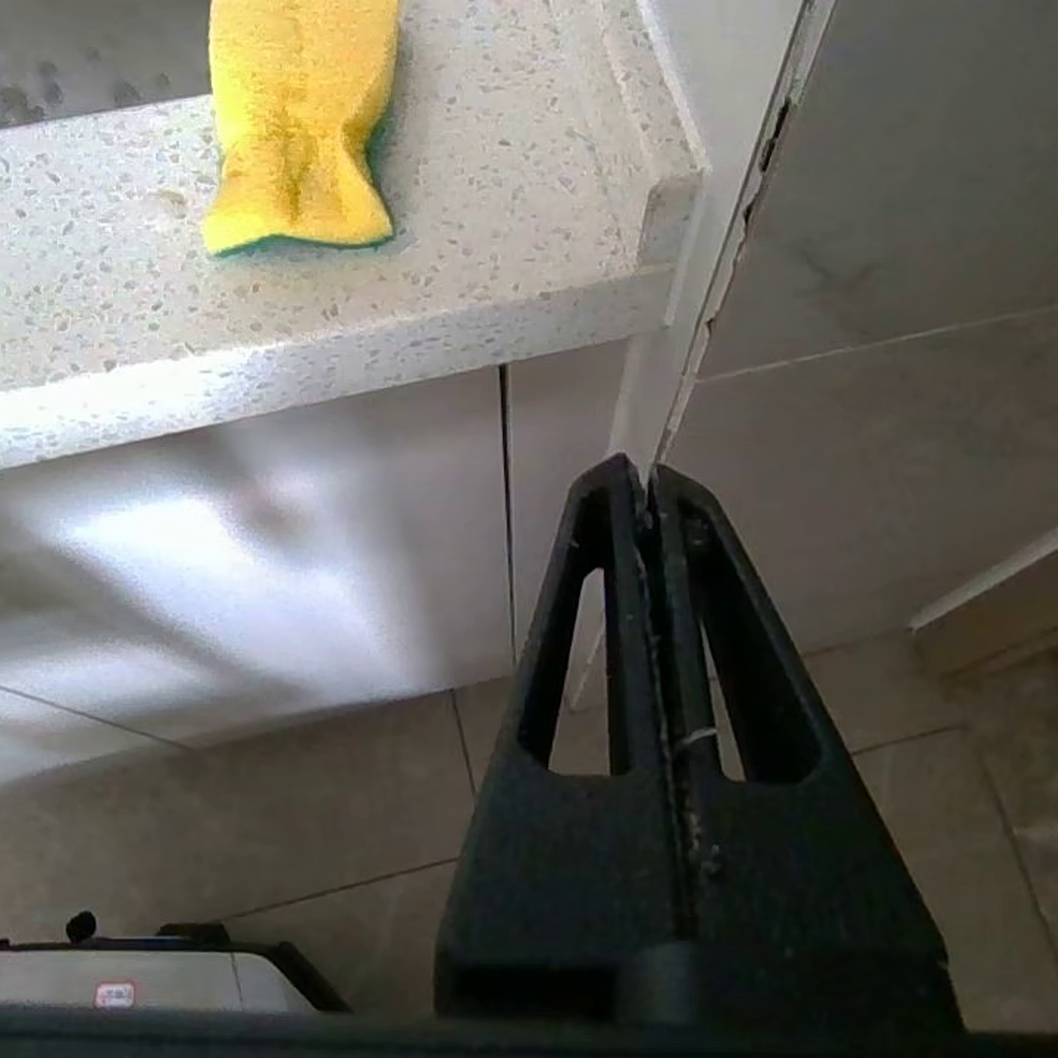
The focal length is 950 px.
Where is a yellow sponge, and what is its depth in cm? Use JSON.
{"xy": [303, 53], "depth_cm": 30.6}
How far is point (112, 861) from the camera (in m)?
1.11
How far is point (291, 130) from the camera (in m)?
0.30
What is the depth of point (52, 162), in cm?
31.6
